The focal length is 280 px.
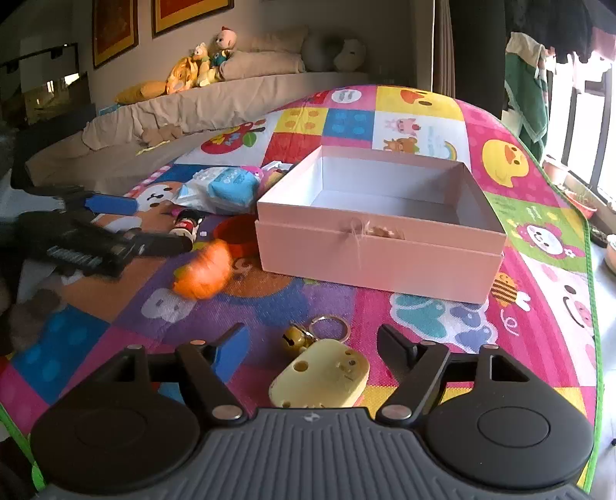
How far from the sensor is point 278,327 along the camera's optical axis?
0.205m

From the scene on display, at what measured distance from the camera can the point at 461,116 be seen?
0.513m

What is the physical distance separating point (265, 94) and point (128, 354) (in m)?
1.429

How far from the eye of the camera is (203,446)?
4.4 cm

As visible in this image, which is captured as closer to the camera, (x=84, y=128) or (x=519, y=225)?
(x=519, y=225)

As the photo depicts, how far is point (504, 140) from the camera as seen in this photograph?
479mm

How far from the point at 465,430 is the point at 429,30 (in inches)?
39.64

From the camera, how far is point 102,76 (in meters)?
1.607

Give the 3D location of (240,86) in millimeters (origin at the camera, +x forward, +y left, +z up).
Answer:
(1240, 361, 881)

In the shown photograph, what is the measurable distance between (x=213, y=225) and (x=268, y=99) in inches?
45.83

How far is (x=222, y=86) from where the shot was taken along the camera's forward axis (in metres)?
1.264

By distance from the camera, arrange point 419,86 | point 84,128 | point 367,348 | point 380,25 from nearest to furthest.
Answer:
1. point 367,348
2. point 419,86
3. point 380,25
4. point 84,128

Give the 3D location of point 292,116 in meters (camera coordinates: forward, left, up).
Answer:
(0.559, 0.040, 0.305)

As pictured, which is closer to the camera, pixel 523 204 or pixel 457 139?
pixel 523 204

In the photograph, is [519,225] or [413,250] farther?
[519,225]

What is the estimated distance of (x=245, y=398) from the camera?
15.6cm

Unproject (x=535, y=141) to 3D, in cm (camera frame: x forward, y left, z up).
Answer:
(102.9, -113.1, 59.6)

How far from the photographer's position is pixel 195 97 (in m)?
1.335

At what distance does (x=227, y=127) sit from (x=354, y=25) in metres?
0.858

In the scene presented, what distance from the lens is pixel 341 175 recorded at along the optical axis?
383 mm

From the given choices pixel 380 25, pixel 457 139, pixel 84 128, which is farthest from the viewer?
pixel 84 128

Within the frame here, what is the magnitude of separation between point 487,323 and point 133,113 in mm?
2158

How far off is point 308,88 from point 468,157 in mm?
956
